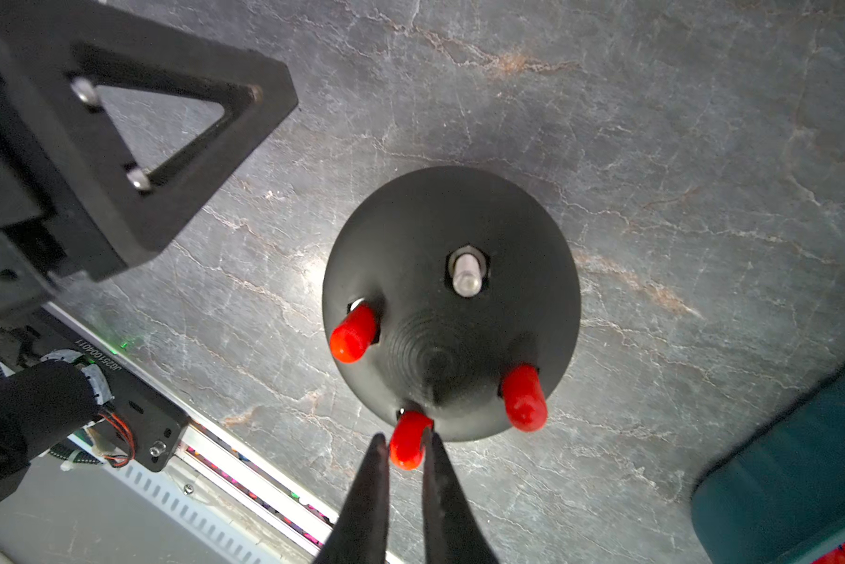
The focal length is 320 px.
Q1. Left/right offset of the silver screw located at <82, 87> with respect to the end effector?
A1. Left by 8.4 centimetres

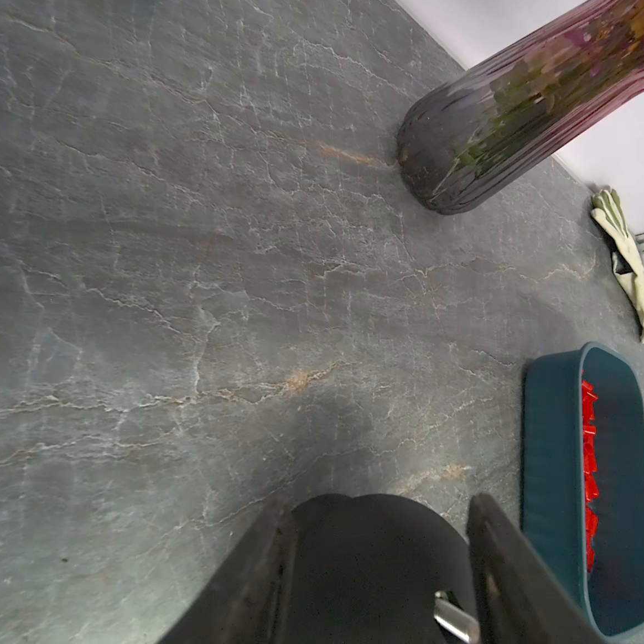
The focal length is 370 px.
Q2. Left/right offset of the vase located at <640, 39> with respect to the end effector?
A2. Right by 14.9 centimetres

